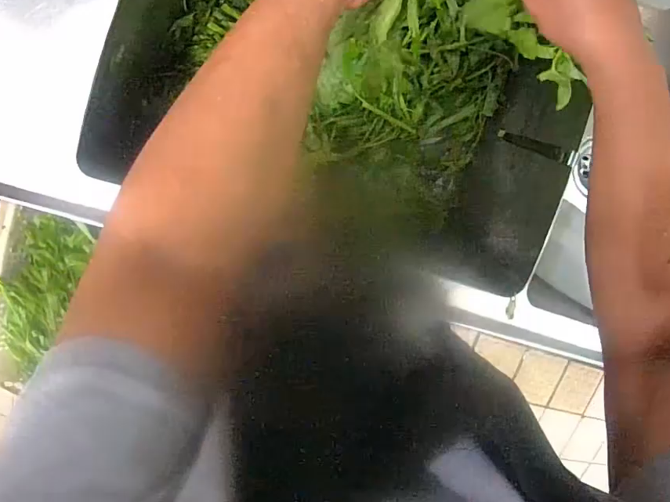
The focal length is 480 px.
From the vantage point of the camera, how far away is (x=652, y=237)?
0.260 m

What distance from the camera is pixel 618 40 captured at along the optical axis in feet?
0.821

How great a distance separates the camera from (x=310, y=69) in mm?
279

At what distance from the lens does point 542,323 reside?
526mm

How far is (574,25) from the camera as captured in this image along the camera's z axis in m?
0.262
